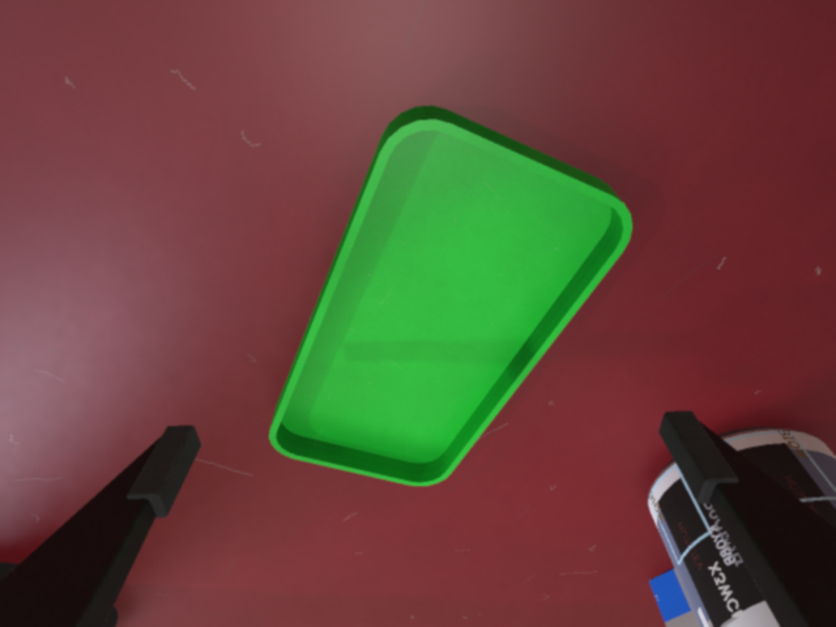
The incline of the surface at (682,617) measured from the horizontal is 90°.
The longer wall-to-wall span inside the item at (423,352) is 113mm.
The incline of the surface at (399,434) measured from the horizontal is 0°.
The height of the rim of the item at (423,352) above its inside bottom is 8mm.
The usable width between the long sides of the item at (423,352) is 58mm.
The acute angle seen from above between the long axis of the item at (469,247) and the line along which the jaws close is 64°.
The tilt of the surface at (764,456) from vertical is 0°.
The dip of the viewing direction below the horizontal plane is 53°.
